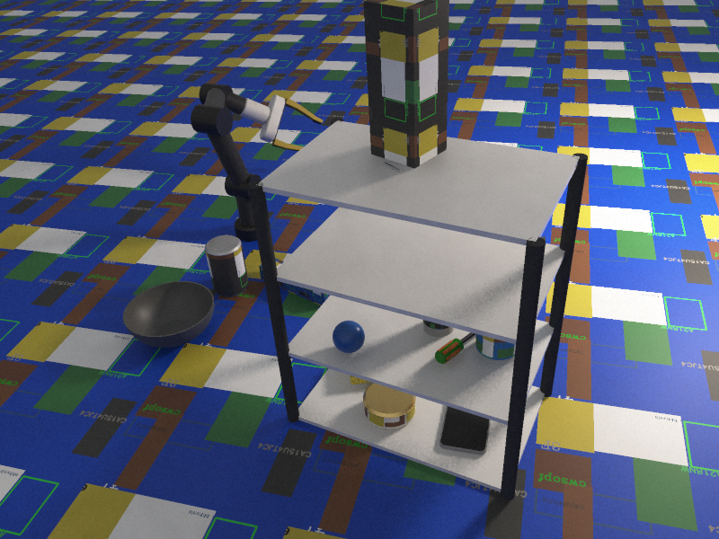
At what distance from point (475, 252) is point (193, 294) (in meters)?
0.633

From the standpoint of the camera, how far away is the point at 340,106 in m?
2.218

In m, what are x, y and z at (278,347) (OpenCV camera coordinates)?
(-0.122, 0.117, 1.005)

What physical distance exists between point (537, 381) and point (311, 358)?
1.333ft

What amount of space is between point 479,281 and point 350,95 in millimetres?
1534

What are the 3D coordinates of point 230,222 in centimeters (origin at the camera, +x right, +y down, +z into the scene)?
(-31.6, -11.5, 164.0)

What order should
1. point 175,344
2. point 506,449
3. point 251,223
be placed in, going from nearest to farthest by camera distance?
point 506,449
point 175,344
point 251,223

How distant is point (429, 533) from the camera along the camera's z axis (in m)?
0.921

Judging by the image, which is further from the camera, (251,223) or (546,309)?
(251,223)

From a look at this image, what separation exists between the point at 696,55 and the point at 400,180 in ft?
6.817

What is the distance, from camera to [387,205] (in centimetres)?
79.6

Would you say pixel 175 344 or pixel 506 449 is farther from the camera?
pixel 175 344

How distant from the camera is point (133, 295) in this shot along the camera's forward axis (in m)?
1.415

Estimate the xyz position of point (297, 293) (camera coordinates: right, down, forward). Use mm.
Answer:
(-128, 49, 1377)

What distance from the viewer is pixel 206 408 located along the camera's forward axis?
1136 millimetres

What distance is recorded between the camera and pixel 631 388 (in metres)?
1.118

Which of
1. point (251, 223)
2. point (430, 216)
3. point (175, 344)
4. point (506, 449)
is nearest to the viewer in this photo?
point (430, 216)

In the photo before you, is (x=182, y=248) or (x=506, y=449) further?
(x=182, y=248)

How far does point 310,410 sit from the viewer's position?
1.109 m

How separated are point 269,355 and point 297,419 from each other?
0.176m

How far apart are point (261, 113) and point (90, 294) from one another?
617 millimetres

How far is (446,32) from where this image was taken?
32.14 inches

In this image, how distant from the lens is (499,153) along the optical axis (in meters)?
0.893
